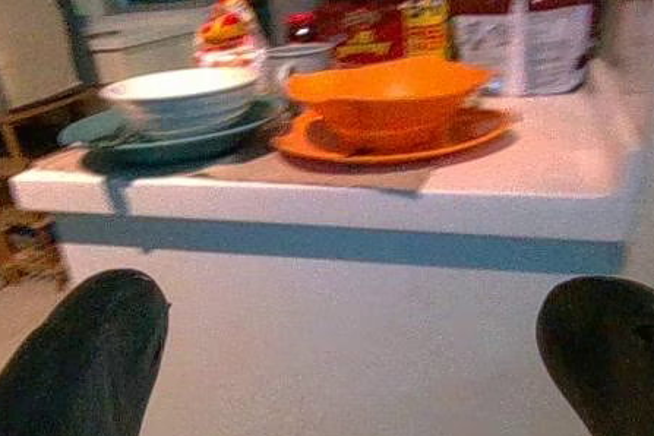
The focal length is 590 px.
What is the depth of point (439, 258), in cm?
47.2
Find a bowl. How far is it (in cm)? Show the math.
Position in the image: (177, 103)
Endpoints: (118, 111), (256, 92)
Span in the image = sqrt((256 - 118)**2 + (111 - 92)**2) = 139 px
Real span ~ 13.1 cm
Distance = focal length * real span / span in the image = 590 * 13.1 / 139 = 55.6 cm
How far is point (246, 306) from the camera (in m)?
0.565
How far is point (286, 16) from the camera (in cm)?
89.4
